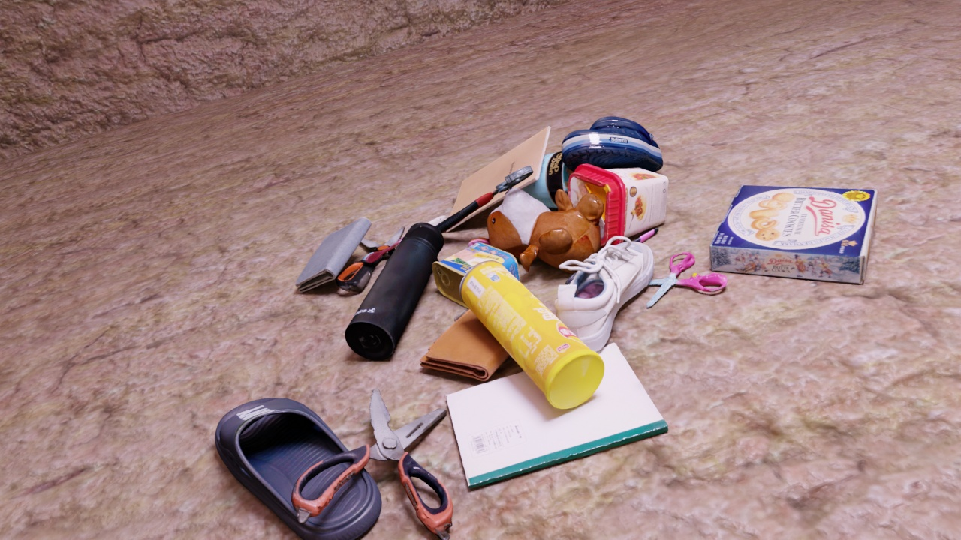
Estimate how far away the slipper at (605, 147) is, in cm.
112.1
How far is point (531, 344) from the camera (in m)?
0.753
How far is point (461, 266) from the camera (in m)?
0.958
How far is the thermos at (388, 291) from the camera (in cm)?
97.9
